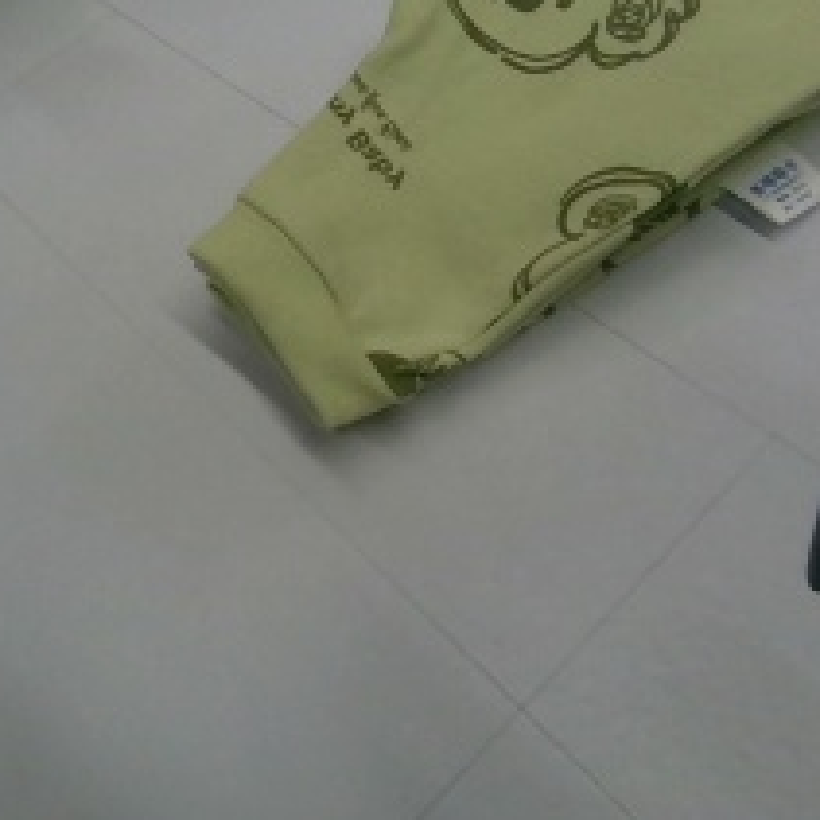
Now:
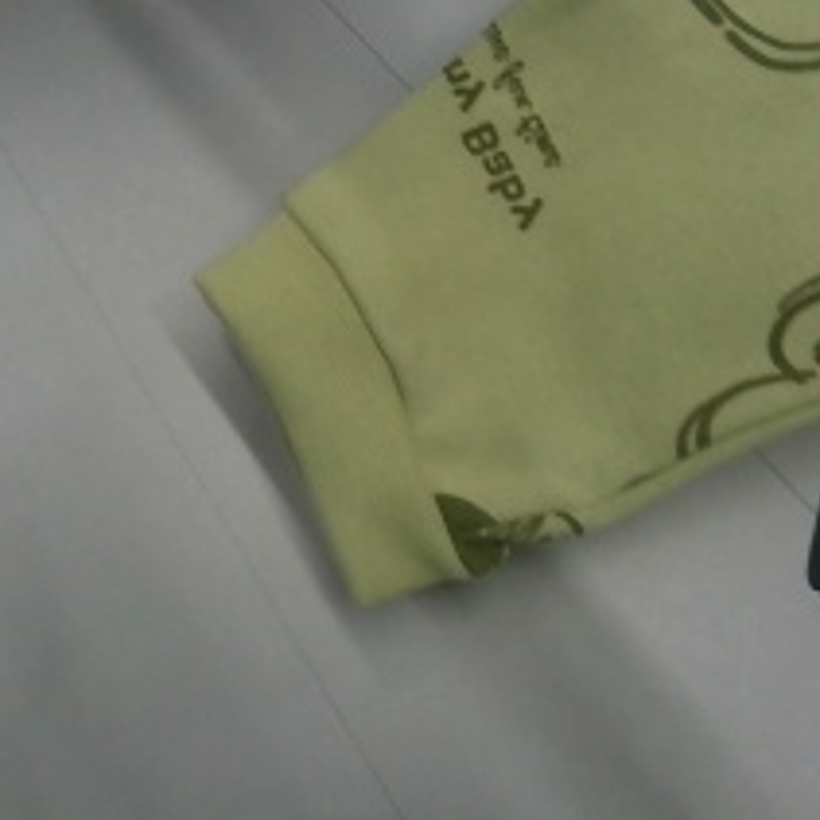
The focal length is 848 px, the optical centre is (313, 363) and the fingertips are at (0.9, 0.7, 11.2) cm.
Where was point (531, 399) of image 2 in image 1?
[418, 288]
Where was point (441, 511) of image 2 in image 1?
[372, 362]
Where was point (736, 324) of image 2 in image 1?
[536, 218]
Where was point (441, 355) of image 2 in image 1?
[355, 270]
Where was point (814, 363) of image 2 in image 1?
[583, 228]
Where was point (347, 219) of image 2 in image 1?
[281, 198]
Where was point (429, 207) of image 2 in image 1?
[332, 184]
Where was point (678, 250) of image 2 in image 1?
[493, 184]
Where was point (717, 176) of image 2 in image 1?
[509, 138]
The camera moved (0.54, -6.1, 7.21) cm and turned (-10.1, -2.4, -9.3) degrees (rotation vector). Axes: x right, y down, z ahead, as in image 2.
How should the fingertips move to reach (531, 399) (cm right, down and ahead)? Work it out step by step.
In image 1: (418, 288)
Lens distortion: small
With the camera's turn undone = (418, 288) rotated by (10.1, 2.4, 9.3) degrees = (482, 155)
Parallax in y = 155 − 399 = -244 px
Pixels from centre = 155 − 363 = -208 px
Depth = (focal length × move down − pixels from centre × move ahead) / parallax = (848 × (-6.1) − (-208) × 7.21) / (-244) = (-5172.8 − (-1499.68)) / (-244) = -3673.12 / (-244) = 15.1 cm
Right of the camera = (x − centre x) × depth / focal length = (531 − 313) × 15.1 / 848 = 3.9 cm
Down from the camera = (y − centre y) × depth / focal length = (399 − 363) × 15.1 / 848 = 0.6 cm
Offset = (right, down, depth) − fingertips = (3.9, 0.6, 15.1) − (0.9, 0.7, 11.2) = (3.0, -0.1, 3.9) cm
Between the fingers? no
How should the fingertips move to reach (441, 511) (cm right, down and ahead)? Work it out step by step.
In image 1: (372, 362)
Lens distortion: small
With the camera's turn undone = (372, 362) rotated by (10.1, 2.4, 9.3) degrees = (421, 224)
Parallax in y = 224 − 511 = -287 px
Pixels from centre = 224 − 363 = -139 px
Depth = (focal length × move down − pixels from centre × move ahead) / parallax = (848 × (-6.1) − (-139) × 7.21) / (-287) = (-5172.8 − (-1002.19)) / (-287) = -4170.61 / (-287) = 14.5 cm
Right of the camera = (x − centre x) × depth / focal length = (441 − 313) × 14.5 / 848 = 2.2 cm
Down from the camera = (y − centre y) × depth / focal length = (511 − 363) × 14.5 / 848 = 2.5 cm
Offset = (right, down, depth) − fingertips = (2.2, 2.5, 14.5) − (0.9, 0.7, 11.2) = (1.3, 1.8, 3.3) cm
Between the fingers? no
